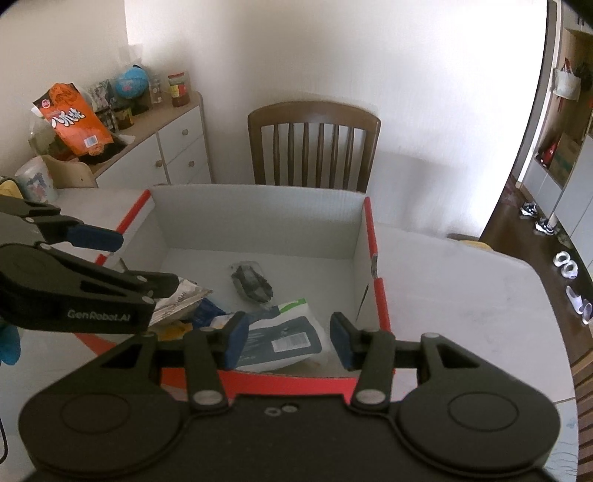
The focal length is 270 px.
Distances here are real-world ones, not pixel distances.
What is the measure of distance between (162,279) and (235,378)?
8.3 centimetres

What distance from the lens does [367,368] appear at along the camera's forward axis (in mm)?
69

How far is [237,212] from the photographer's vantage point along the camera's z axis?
0.337 metres

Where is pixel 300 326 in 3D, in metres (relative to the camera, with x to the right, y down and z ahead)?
(0.010, 0.071, 0.262)

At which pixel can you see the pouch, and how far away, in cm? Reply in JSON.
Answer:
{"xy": [285, 341], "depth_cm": 23.8}

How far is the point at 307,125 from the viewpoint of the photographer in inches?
36.17

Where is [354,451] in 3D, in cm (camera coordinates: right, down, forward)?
(1.2, 3.7, 4.1)

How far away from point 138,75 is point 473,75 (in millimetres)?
1247

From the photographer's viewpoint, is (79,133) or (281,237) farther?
(79,133)

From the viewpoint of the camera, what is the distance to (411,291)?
0.340 metres

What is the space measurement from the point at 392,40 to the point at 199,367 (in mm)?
1003

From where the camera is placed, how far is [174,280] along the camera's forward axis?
0.593ft

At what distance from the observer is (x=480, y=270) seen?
36.3 cm

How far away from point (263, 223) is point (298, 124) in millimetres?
716

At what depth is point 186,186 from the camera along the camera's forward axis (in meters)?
0.316

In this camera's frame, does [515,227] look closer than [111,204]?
No

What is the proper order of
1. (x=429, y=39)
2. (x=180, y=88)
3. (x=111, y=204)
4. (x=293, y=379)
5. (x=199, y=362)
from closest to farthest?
(x=199, y=362)
(x=293, y=379)
(x=111, y=204)
(x=429, y=39)
(x=180, y=88)

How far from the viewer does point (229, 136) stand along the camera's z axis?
1055mm
